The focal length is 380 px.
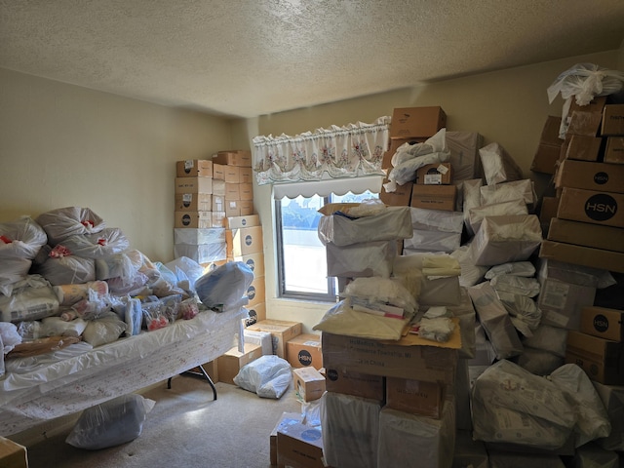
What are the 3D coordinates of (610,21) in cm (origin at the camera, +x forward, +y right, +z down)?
(213, 169, -120)

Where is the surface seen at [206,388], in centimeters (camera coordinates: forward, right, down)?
(327, -92, 134)

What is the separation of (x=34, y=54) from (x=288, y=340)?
294 cm

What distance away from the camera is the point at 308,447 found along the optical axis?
195 cm

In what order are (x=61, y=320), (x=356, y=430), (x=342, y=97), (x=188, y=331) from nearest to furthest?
(x=356, y=430)
(x=61, y=320)
(x=188, y=331)
(x=342, y=97)

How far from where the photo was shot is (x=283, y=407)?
295 cm

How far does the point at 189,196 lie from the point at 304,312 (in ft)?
5.37

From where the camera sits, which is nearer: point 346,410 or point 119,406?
point 346,410

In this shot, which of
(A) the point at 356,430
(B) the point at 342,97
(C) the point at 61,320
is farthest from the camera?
(B) the point at 342,97

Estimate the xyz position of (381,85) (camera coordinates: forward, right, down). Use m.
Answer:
(3.17, 0.59, -1.25)

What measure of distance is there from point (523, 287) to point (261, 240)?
259cm

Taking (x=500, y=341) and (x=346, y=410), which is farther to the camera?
(x=500, y=341)

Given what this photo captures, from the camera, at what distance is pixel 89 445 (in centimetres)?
239

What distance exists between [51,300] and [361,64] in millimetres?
2506

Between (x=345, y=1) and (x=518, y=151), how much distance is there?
72.1 inches

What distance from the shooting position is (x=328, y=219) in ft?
6.79

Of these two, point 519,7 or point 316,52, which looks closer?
point 519,7

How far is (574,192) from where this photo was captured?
2.13m

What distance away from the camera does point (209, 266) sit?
3.71 metres

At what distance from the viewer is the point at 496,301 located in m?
2.27

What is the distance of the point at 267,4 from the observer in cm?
182

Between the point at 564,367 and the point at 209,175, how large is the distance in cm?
310

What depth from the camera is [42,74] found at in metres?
2.62
